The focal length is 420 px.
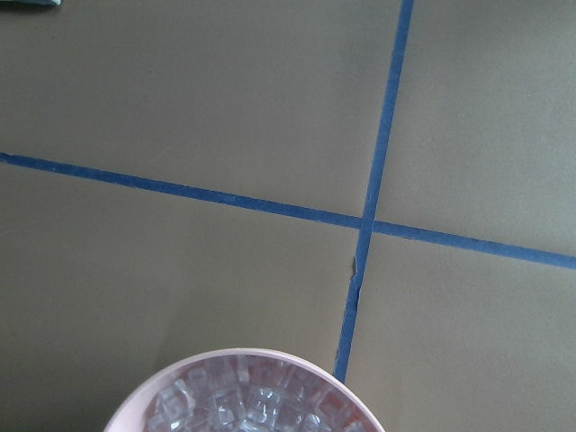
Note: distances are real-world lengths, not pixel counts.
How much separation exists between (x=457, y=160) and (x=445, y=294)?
4.45 inches

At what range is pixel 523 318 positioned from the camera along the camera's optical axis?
1.106 feet

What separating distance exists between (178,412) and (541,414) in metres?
0.281

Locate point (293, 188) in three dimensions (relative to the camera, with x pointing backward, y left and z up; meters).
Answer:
(-0.364, -0.004, 0.023)

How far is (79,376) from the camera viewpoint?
365 mm

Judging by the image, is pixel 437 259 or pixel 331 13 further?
pixel 331 13

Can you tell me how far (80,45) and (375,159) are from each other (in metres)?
0.298

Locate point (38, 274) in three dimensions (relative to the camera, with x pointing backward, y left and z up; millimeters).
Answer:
(-378, 228, -55)

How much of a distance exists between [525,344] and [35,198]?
0.444m

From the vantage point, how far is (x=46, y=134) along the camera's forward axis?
0.389 metres

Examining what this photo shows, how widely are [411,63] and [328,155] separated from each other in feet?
0.355

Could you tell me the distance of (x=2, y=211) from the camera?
386 millimetres

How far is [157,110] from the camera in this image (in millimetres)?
382

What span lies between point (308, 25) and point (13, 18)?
0.946 ft

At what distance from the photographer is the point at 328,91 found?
1.209 ft

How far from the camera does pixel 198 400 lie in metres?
0.296

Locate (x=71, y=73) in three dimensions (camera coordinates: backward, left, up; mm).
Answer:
(-393, 206, 134)

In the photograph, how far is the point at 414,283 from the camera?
347 mm

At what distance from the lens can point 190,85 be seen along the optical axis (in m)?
0.381

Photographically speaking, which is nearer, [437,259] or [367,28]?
[437,259]
